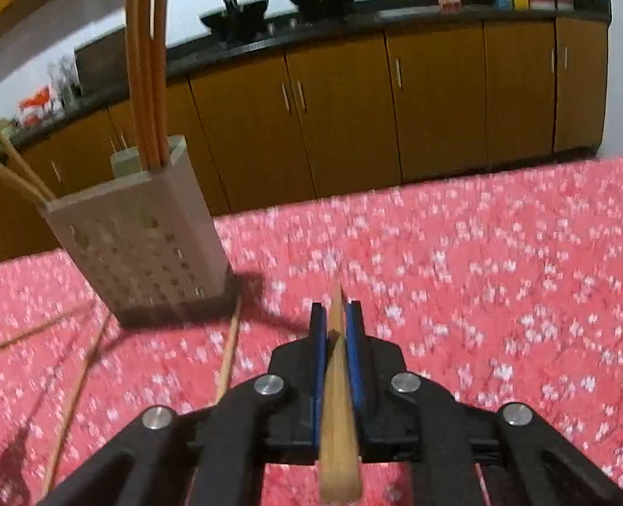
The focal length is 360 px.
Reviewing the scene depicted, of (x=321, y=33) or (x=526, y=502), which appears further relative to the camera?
(x=321, y=33)

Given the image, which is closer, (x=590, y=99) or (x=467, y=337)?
(x=467, y=337)

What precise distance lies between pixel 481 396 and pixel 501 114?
151.2 centimetres

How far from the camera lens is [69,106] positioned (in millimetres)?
1462

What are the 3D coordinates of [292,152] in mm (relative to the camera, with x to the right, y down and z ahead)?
(-79, -402, 1422)

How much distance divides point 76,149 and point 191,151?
0.573m

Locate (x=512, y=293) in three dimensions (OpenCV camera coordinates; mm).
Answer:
(161, 35, 260)

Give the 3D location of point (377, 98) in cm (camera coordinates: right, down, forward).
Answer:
(25.2, -59.9, 129.7)

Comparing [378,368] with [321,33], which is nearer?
[378,368]

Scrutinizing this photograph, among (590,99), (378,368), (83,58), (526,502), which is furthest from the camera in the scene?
(83,58)

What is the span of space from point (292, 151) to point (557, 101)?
1.259 metres

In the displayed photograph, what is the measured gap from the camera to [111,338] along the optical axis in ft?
1.027

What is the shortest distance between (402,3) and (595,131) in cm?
122.3

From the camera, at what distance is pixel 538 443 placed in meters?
0.053

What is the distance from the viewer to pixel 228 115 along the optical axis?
1.307m

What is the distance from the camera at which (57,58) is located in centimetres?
152.7

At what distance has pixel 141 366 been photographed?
0.279 meters

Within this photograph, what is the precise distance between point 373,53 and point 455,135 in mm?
501

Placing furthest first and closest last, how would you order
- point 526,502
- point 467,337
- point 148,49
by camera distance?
point 467,337
point 148,49
point 526,502

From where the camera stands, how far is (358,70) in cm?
123.1

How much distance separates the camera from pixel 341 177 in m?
1.499

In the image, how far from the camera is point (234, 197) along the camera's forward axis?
1530 millimetres

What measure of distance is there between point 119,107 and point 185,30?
2.145ft
